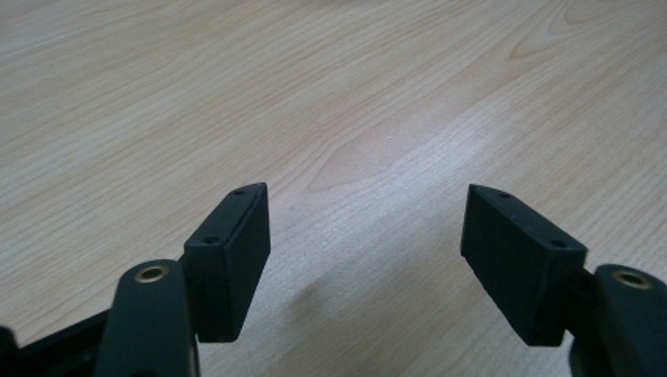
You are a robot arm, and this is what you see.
> Compared with the spot at pixel (590, 197), is the spot at pixel (283, 35) closer to the camera?
Nope.
> Compared with the spot at pixel (378, 66), is the spot at pixel (631, 233) closer to the camera?
Yep.
> Compared with the spot at pixel (365, 21), is the spot at pixel (445, 201) closer to the camera?
Yep.
> How much distance separates the camera from the spot at pixel (534, 200) (cm)?
Close to 13.2 cm.
